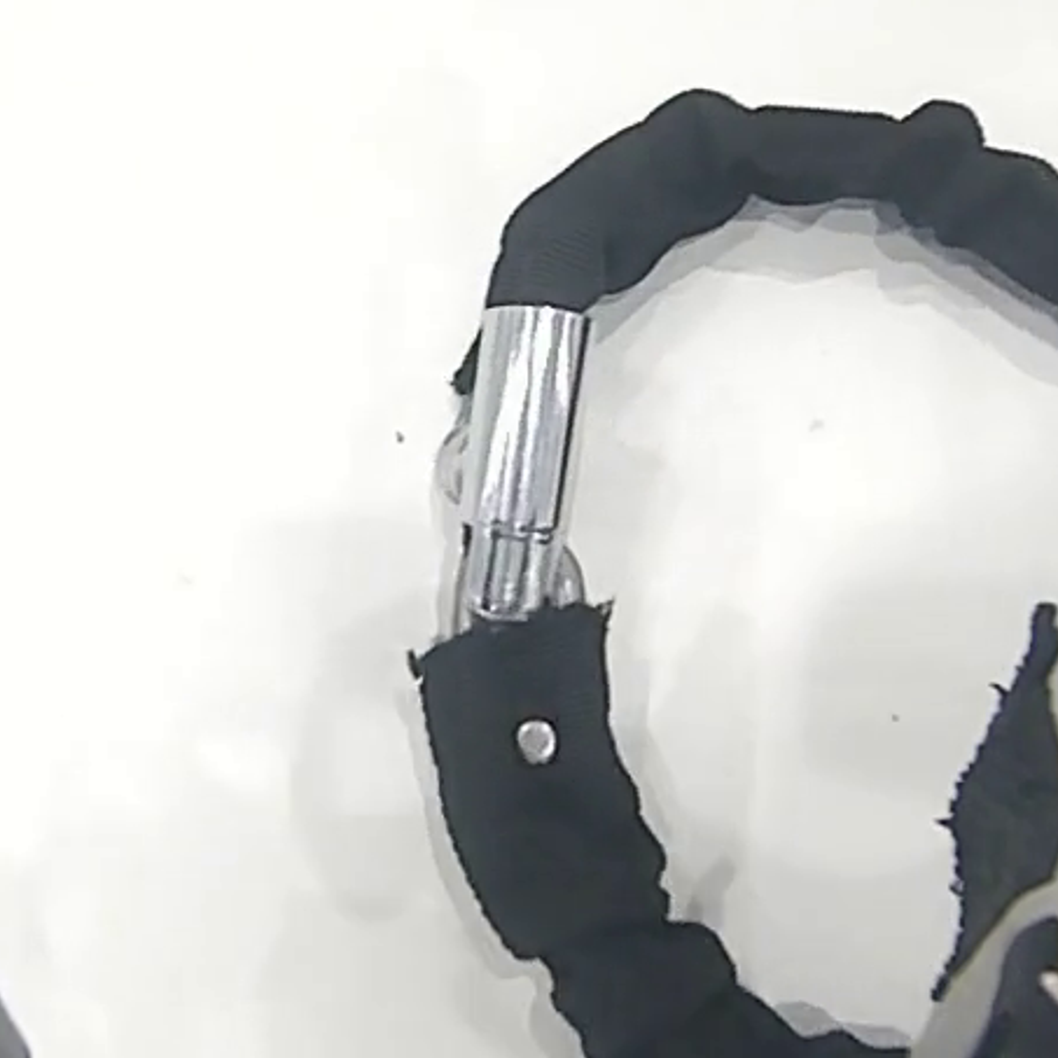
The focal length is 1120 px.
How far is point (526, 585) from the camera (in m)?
0.177
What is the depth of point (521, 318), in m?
0.183
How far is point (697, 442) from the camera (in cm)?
21.1
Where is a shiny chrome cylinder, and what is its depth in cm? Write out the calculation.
Position in the image: (529, 358)
Opposite edges: (494, 619), (536, 306)
Apparent span = √((536 − 494)² + (619 − 306)²) = 316 px
Real span ≈ 5.1 cm
Distance from the camera = focal length × real span ÷ apparent span = 1120 × 5.1 ÷ 316 = 18.1 cm
